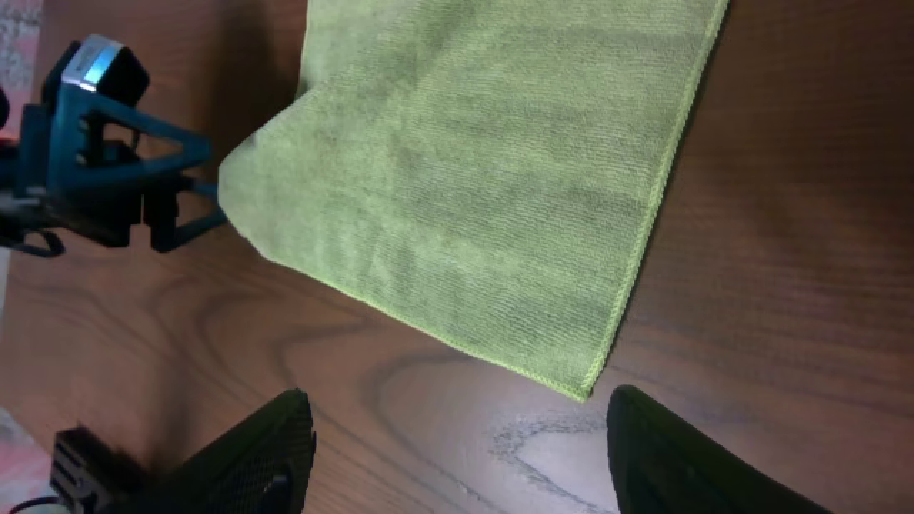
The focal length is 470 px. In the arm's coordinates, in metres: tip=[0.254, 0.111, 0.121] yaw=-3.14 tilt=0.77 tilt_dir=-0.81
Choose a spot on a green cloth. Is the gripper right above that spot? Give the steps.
Green cloth: at (449, 183)
Spot straight below the gripper: (619, 361)
Error right in the picture ≈ -0.091 m
Error up in the picture ≈ 0.092 m
Picture right, in the arm's axes = (cos(yaw), sin(yaw)) = (cos(-3.14), sin(-3.14)) = (-1.000, -0.002)
Picture up, in the arm's axes = (-sin(yaw), cos(yaw)) = (0.002, -1.000)
Move = error right × picture right + error up × picture up = -0.091 × (-1.000, -0.002) + 0.092 × (0.002, -1.000) = (0.091, -0.092) m
Goal = tip + move = (0.254, 0.111) + (0.091, -0.092) = (0.345, 0.019) m
Distance to move = √(0.091² + (-0.092)²) = 0.129 m
Lined up (within 0.02 m)? 0.129 ≥ 0.02, so no
